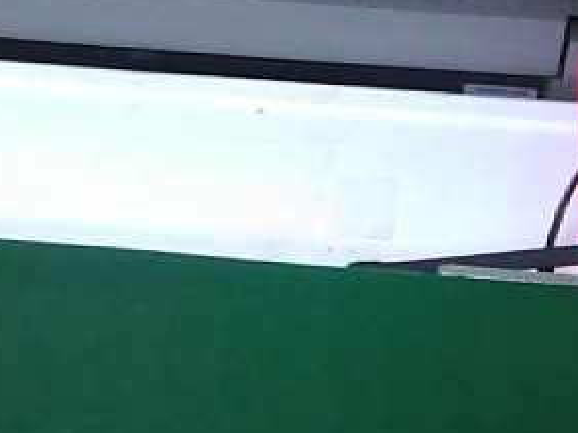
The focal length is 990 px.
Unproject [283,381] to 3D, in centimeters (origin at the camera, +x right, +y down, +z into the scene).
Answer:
(-0.2, 5.5, 33.1)

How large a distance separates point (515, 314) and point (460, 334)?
2.1 centimetres

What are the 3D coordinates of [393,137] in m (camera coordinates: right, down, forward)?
(0.054, -0.040, 0.512)

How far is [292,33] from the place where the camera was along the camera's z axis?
0.534 m

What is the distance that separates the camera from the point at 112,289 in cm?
36.2

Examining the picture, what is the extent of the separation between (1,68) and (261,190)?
0.588ft

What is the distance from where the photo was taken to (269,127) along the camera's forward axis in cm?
52.4

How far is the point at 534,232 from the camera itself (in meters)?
0.460

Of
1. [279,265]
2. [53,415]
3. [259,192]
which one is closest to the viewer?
[53,415]

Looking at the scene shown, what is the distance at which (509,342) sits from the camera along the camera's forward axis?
0.334 m

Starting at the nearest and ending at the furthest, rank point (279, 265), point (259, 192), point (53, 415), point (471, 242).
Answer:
point (53, 415), point (279, 265), point (471, 242), point (259, 192)

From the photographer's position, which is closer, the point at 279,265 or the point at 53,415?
the point at 53,415

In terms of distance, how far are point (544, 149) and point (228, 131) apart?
0.528 feet

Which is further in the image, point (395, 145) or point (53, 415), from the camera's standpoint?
point (395, 145)

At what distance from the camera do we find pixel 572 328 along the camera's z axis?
0.336 metres

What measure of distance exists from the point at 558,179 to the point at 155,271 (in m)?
0.217

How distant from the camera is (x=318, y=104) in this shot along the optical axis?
1.750 feet

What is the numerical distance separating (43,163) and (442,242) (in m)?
0.207

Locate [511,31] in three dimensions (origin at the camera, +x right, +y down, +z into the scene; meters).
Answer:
(0.112, -0.092, 0.506)

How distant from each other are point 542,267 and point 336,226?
0.132m

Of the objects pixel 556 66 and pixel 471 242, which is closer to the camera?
pixel 471 242

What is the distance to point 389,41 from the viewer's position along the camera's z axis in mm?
526

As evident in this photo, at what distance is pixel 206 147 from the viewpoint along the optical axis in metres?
0.516
